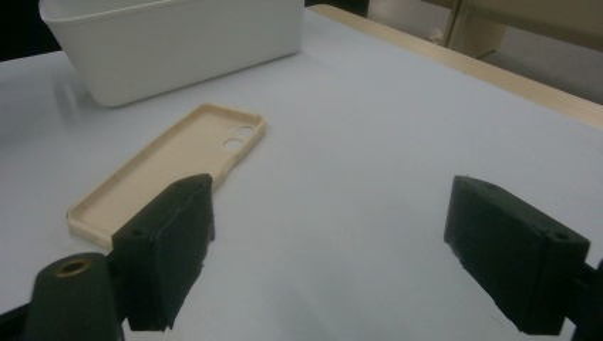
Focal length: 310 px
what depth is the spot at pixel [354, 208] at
That's 23.2 centimeters.
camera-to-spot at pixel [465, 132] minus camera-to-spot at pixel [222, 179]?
4.1 centimeters farther.
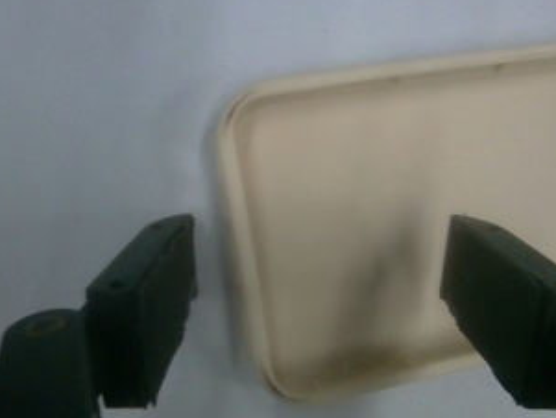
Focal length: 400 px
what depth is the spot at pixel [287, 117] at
That's 10.8 centimeters.
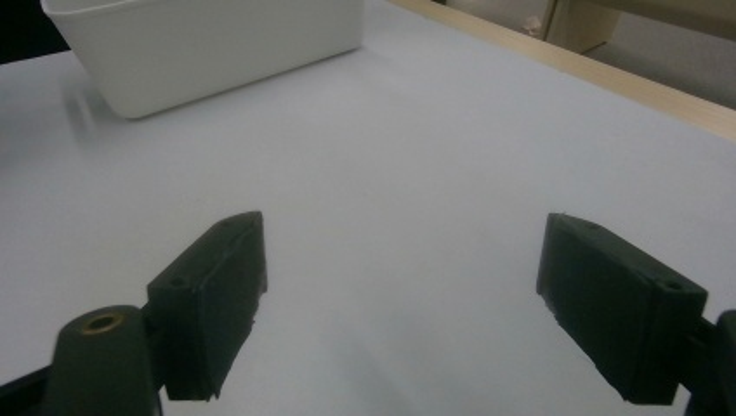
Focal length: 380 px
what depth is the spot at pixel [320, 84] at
That's 37.4 centimeters.
